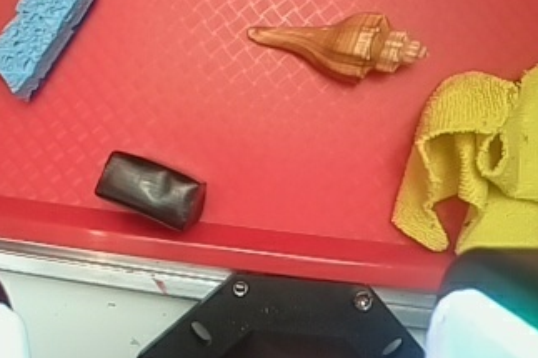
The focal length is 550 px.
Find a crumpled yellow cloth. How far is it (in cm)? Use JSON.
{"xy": [517, 154], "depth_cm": 25.1}
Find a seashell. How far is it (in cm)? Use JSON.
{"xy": [343, 45], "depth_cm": 26.2}
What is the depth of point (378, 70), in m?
0.279
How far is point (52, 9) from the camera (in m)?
0.271
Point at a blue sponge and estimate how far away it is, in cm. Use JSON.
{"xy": [40, 24], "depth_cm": 27.1}
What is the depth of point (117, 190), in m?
0.239
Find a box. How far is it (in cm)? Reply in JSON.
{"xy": [150, 187], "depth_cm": 23.7}
